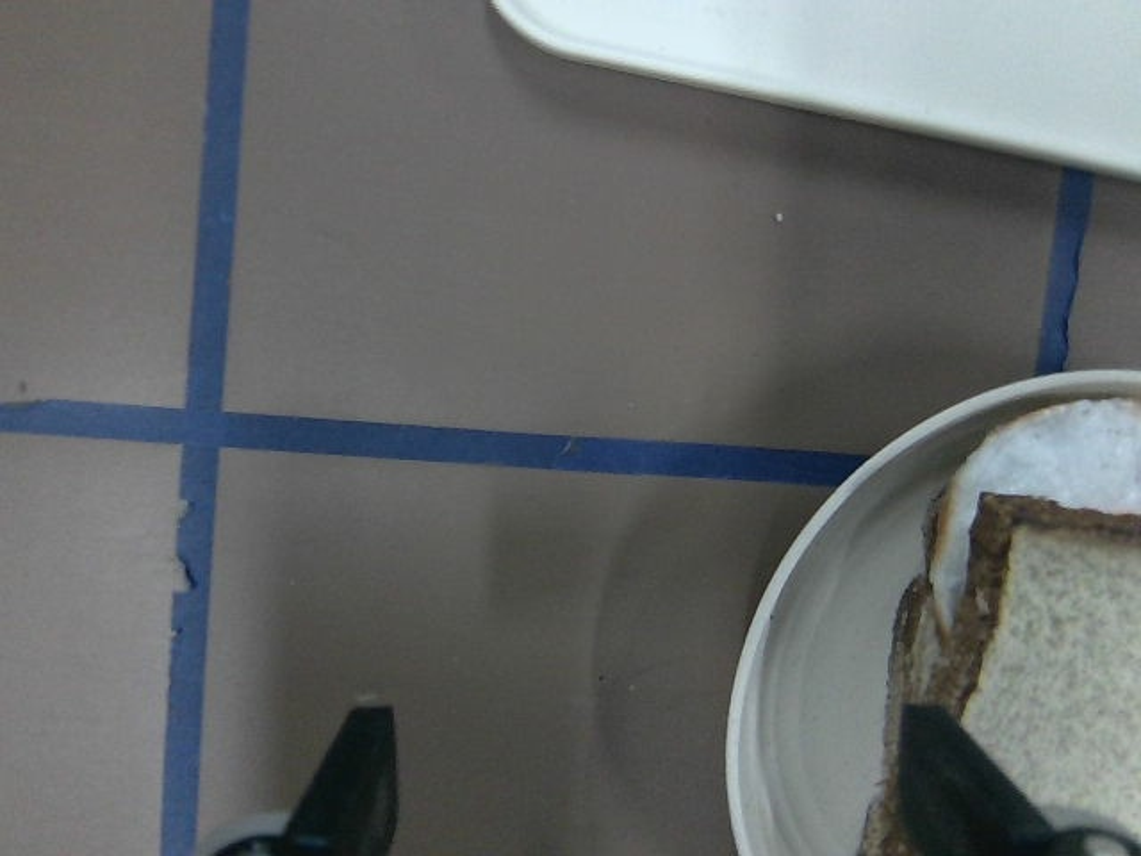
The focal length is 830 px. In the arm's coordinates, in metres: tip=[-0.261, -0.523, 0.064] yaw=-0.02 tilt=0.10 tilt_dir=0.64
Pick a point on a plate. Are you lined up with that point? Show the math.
Plate: pixel (810, 687)
Spot straight below the gripper: (598, 617)
Offset right in the picture ≈ 0.060 m
Offset up in the picture ≈ -0.021 m
Picture right, in the arm's axes = (cos(yaw), sin(yaw)) = (cos(-0.02), sin(-0.02)) = (1.000, -0.020)
Picture up, in the arm's axes = (-sin(yaw), cos(yaw)) = (0.020, 1.000)
Move = offset right * picture right + offset up * picture up = 0.060 * (1.000, -0.020) + (-0.021) * (0.020, 1.000) = (0.060, -0.022) m
Target = tip + move = (-0.261, -0.523) + (0.060, -0.022) = (-0.201, -0.545) m
Distance to move = sqrt(0.060^2 + (-0.022)^2) = 0.064 m
Lined up (within 0.02 m)? 0.064 >= 0.02, so no
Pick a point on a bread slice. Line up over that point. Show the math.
Bread slice: pixel (1036, 667)
Spot straight below the gripper: (598, 617)
Offset right in the picture ≈ 0.104 m
Offset up in the picture ≈ -0.005 m
Picture right, in the arm's axes = (cos(yaw), sin(yaw)) = (cos(-0.02), sin(-0.02)) = (1.000, -0.020)
Picture up, in the arm's axes = (-sin(yaw), cos(yaw)) = (0.020, 1.000)
Move = offset right * picture right + offset up * picture up = 0.104 * (1.000, -0.020) + (-0.005) * (0.020, 1.000) = (0.104, -0.007) m
Target = tip + move = (-0.261, -0.523) + (0.104, -0.007) = (-0.157, -0.530) m
Distance to move = sqrt(0.104^2 + (-0.007)^2) = 0.104 m
Lined up already (within 0.02 m)? 0.104 >= 0.02, so no
